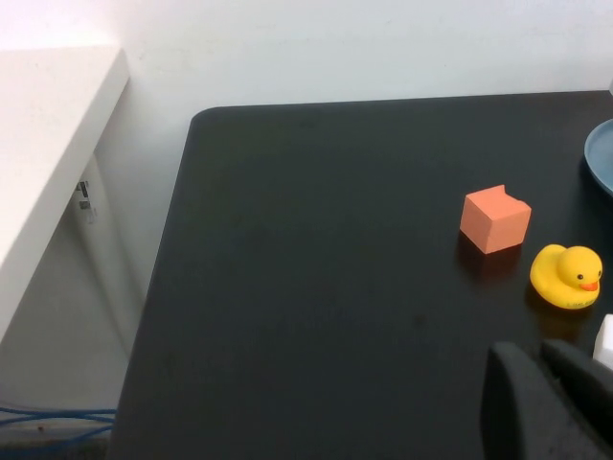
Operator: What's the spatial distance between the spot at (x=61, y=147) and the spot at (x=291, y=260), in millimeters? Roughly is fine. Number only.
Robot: 224
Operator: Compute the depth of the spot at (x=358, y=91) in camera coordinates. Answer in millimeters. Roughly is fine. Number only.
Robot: 720
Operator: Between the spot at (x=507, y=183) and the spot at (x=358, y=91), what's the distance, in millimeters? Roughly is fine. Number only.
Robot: 237
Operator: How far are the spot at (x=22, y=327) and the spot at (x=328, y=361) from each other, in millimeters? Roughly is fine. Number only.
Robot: 786
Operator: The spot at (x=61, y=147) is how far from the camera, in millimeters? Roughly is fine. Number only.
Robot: 511
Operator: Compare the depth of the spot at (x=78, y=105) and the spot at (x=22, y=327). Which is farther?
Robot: spot at (x=22, y=327)
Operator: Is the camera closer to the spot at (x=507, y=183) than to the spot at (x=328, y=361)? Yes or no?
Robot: No
